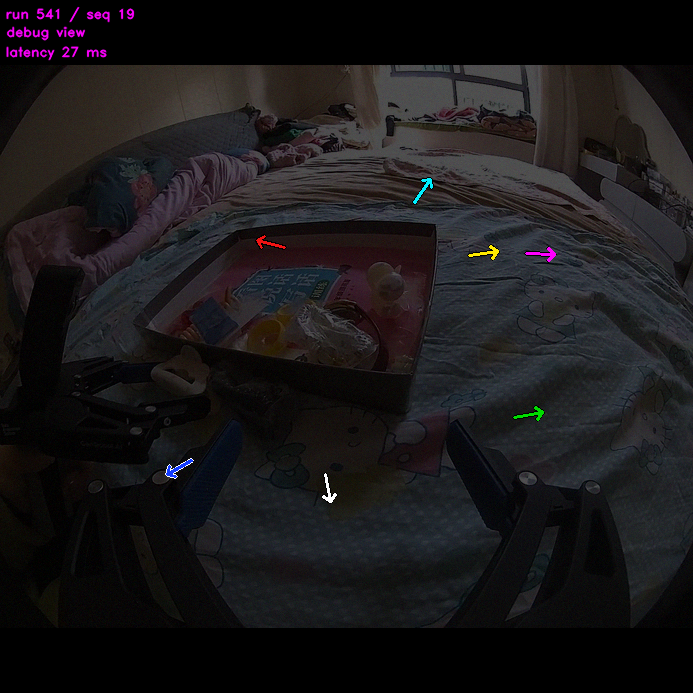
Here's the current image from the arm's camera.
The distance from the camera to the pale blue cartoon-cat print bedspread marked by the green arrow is 5 inches.
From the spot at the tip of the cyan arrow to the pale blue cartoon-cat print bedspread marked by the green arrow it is 26 inches.
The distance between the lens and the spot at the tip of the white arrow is 5 inches.
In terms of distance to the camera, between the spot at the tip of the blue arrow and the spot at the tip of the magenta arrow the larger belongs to the spot at the tip of the magenta arrow.
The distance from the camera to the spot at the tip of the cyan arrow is 23 inches.
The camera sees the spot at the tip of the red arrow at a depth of 15 inches.
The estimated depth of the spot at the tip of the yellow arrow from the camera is 11 inches.
